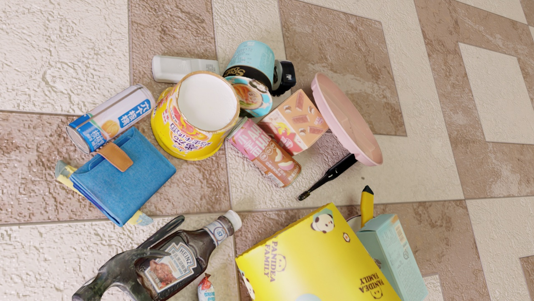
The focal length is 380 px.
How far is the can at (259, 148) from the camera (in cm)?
71.8
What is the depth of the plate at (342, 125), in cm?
79.2
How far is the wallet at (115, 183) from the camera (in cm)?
59.3
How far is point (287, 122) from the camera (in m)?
0.705
